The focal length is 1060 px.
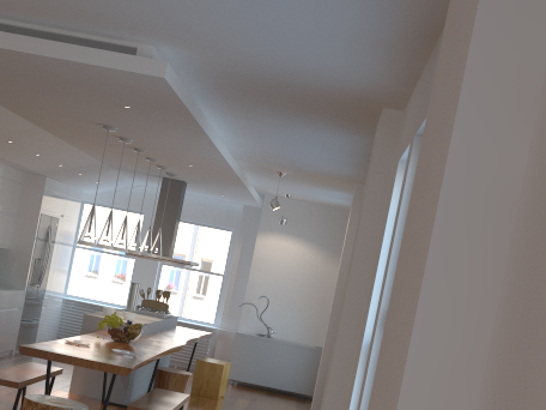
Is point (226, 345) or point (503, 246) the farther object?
point (226, 345)

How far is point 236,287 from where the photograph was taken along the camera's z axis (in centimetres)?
1555

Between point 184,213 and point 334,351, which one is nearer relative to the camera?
point 334,351

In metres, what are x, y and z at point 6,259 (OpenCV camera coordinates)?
(-3.35, 0.68, 13.21)

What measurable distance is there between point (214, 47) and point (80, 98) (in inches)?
76.8

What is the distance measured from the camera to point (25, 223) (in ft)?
43.4

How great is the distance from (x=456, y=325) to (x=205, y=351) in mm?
13996

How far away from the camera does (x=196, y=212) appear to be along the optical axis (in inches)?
620

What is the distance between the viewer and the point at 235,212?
15732 millimetres

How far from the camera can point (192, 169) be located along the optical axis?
11259 millimetres

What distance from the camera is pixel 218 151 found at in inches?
354

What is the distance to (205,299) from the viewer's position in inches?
620

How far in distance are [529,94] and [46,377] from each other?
6.98m

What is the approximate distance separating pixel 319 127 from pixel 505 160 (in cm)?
609

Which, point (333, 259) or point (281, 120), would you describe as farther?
point (333, 259)

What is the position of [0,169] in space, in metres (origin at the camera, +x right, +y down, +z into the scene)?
(-3.17, -0.41, 12.30)

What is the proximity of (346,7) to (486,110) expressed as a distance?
2.73 m

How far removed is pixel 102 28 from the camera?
574 centimetres

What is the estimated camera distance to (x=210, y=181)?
1241cm

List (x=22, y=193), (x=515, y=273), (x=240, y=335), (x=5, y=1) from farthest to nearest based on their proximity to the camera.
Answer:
1. (x=240, y=335)
2. (x=22, y=193)
3. (x=5, y=1)
4. (x=515, y=273)

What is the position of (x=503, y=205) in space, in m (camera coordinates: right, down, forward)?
(0.37, 0.00, 1.74)

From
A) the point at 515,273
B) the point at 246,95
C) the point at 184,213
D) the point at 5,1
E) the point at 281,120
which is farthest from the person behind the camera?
the point at 184,213

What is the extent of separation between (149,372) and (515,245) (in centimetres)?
1066
